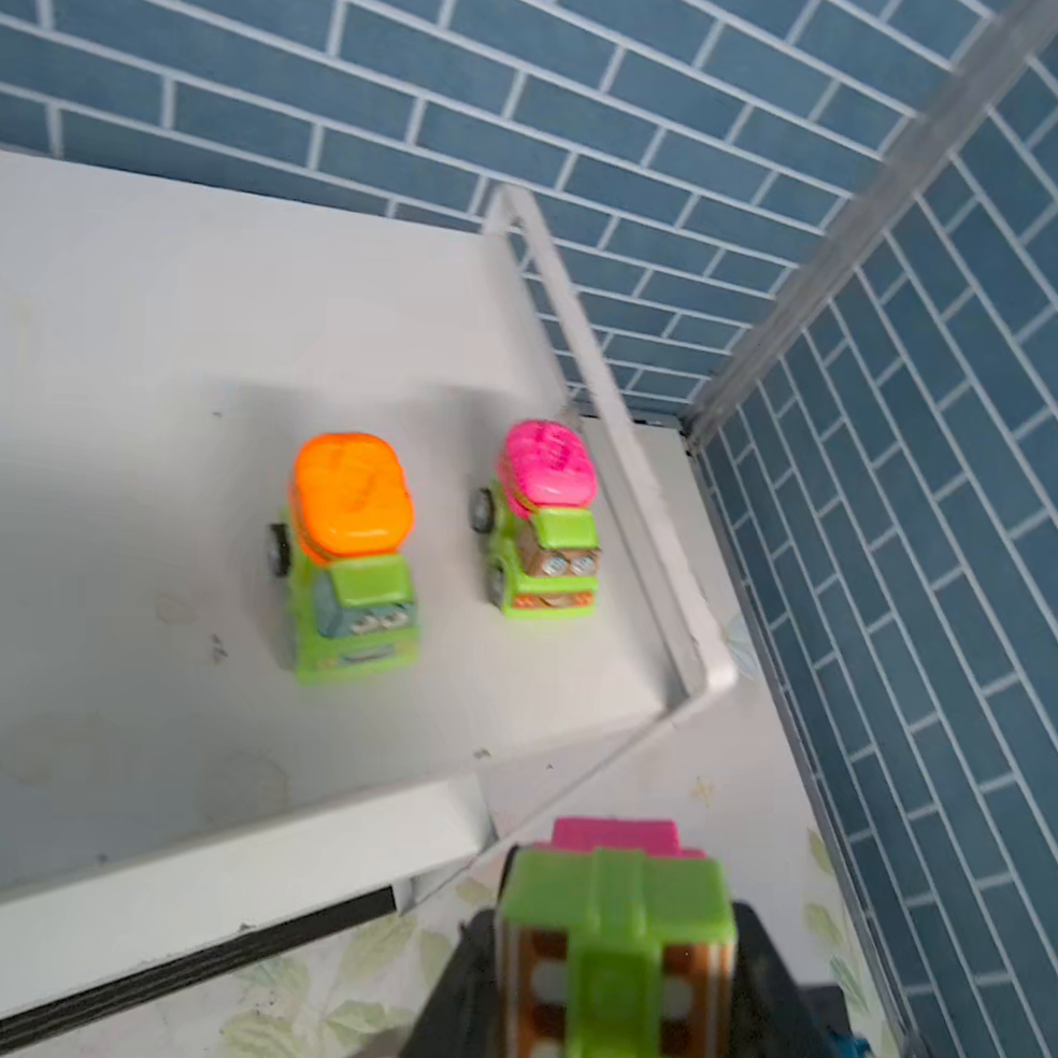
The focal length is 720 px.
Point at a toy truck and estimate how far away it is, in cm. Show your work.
Pixel: (346, 526)
Endpoints: (336, 433), (348, 677)
Apparent size = √((348 − 336)² + (677 − 433)²) = 244 px
Actual size ≈ 5.8 cm
Depth = focal length × actual size ÷ apparent size = 720 × 5.8 ÷ 244 = 17.1 cm
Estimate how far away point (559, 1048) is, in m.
0.070
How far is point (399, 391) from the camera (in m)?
0.238
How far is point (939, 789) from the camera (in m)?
0.639
